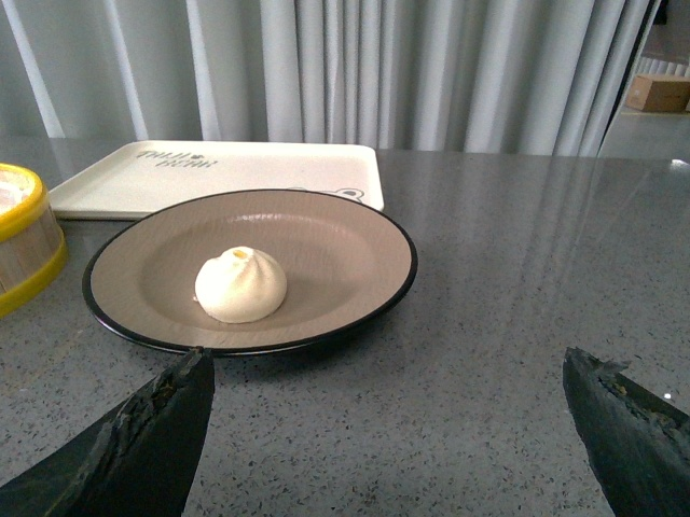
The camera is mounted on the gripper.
camera depth of the small white pleated bun at pixel [242, 287] (mm) ... 260
fingertip-to-small white pleated bun at pixel [242, 287] lateral offset (mm; count right as positive) ... -71
